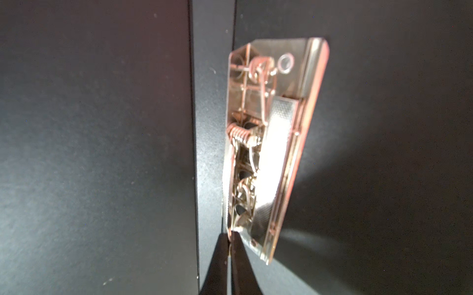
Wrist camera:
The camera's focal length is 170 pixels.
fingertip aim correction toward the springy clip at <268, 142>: 0.7 inches right and 2.2 inches up
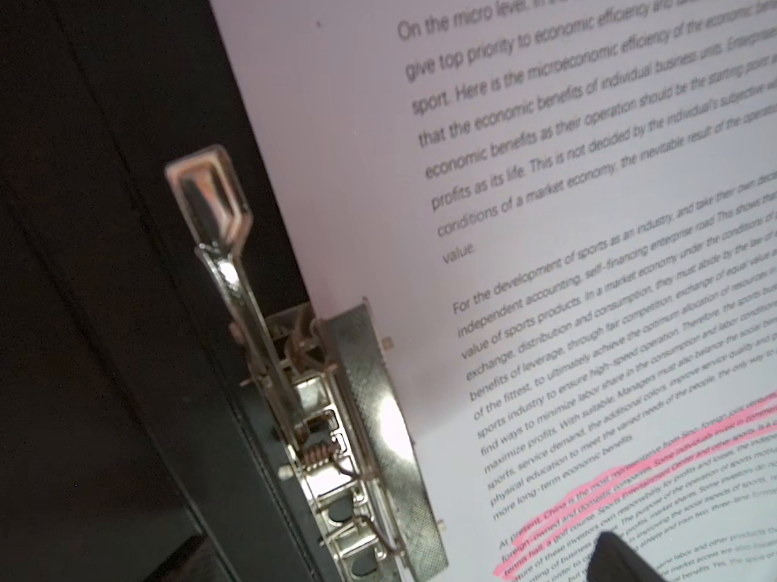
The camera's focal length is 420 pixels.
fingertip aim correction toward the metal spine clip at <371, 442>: 0.2 inches left and 1.1 inches up
